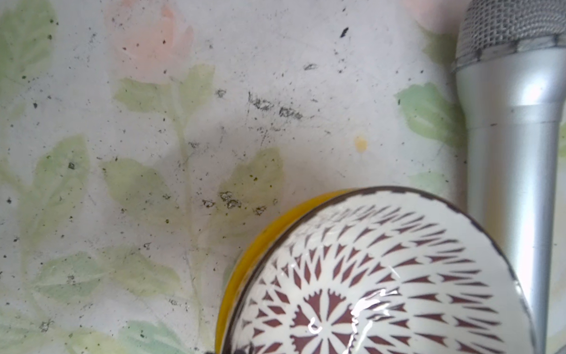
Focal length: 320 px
Is the surface at column 380, row 159 farther from the camera than the surface at column 349, row 308, or is it the other way around? Use a full sentence. Answer: As for the surface at column 380, row 159 and the surface at column 349, row 308, the farther away is the surface at column 380, row 159.
What's the depth of the surface at column 384, row 238 in this frame? I need it in cm. Round it. Use a full sentence. Answer: Along the camera's viewing axis, the surface at column 384, row 238 is 14 centimetres out.
For the log: distance between the surface at column 37, row 348 and the surface at column 91, row 172? I need it in cm. Round it. Use a full sentence. Answer: A string stretched from the surface at column 37, row 348 to the surface at column 91, row 172 would measure 9 centimetres.
The surface at column 37, row 348: more than 10 centimetres from the lens or not? Answer: Yes
Range to the surface at column 91, row 172? I need it in cm. Round it. Use a full sentence. Answer: The camera depth at the surface at column 91, row 172 is 15 centimetres.
